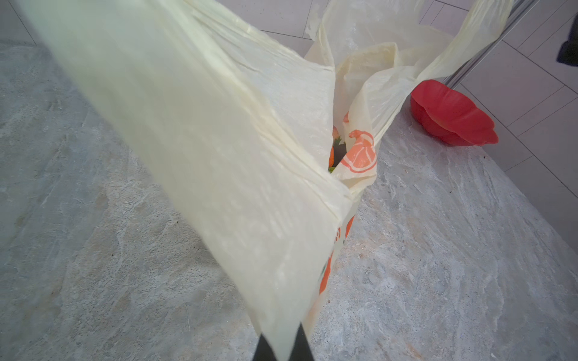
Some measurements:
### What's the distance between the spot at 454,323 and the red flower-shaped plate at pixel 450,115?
Roughly 56 centimetres.

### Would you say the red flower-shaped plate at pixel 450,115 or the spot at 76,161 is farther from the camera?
The red flower-shaped plate at pixel 450,115.

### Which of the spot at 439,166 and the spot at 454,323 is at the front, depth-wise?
The spot at 454,323.

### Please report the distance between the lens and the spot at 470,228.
Roughly 38 centimetres.

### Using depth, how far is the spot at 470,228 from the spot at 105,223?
Roughly 58 centimetres.

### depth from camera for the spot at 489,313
Roughly 30 centimetres.

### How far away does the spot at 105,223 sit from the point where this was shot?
Roughly 24 centimetres.

